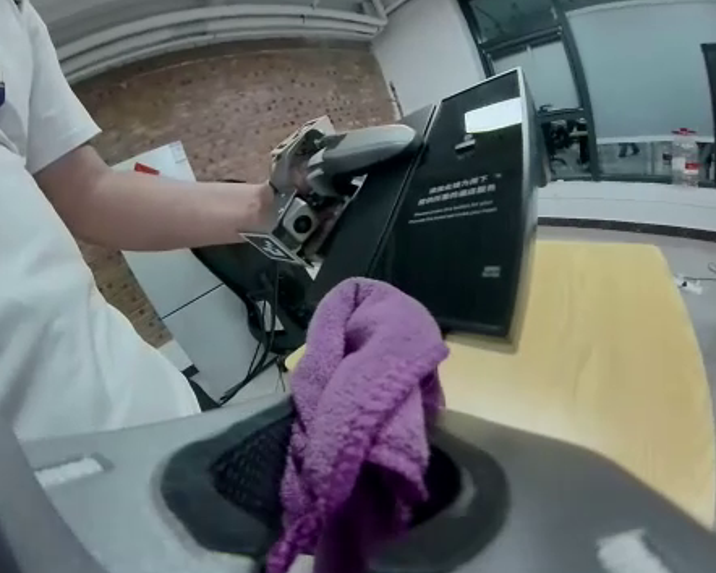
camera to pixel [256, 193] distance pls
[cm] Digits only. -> 24.2
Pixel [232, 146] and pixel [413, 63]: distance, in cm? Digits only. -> 207.7
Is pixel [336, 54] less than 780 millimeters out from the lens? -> No.
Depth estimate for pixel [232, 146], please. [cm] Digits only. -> 158.7
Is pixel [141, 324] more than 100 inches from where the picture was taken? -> No.
